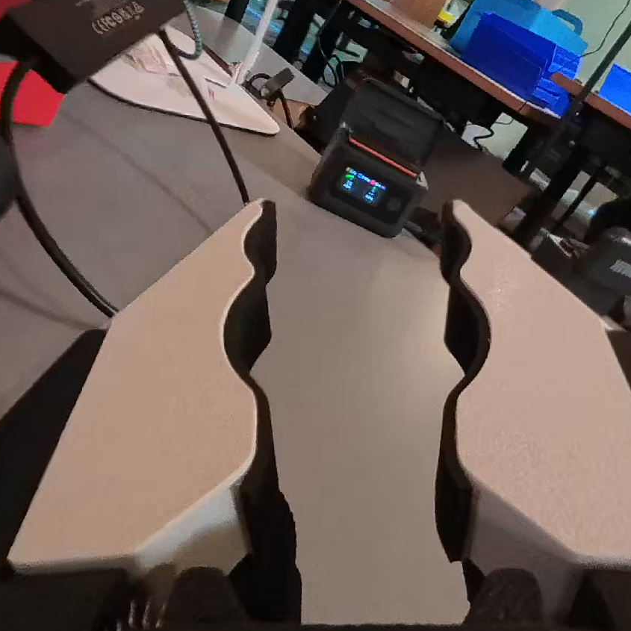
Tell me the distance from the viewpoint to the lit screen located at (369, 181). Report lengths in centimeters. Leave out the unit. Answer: 42.0
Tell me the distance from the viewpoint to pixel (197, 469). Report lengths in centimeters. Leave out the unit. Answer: 7.5
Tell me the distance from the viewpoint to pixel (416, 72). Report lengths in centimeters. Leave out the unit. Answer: 195.2
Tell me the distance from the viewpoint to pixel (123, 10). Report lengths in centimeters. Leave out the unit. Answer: 25.5
